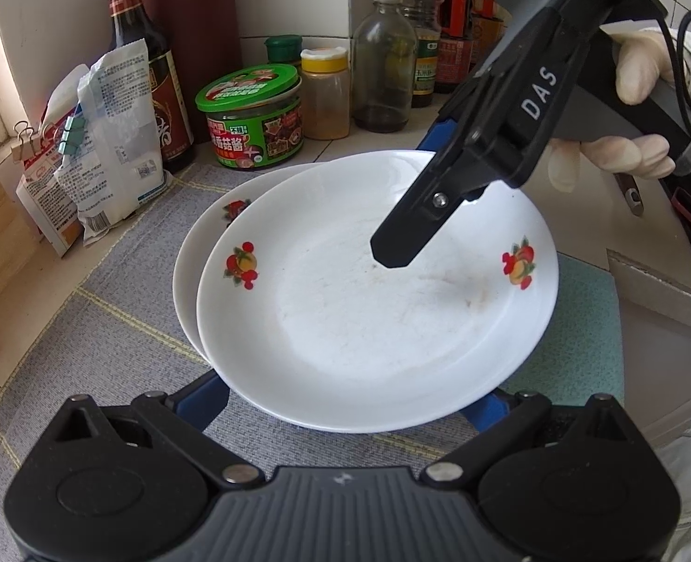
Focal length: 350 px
Q: Tell me the distance from the camera to pixel (220, 434). [cm]
A: 16.8cm
Q: How far from the camera would you say pixel (452, 279) is? [cm]
A: 17.1cm
Q: Please tell me whether pixel (185, 77) or pixel (433, 554) is farther from the camera.
A: Pixel (185, 77)
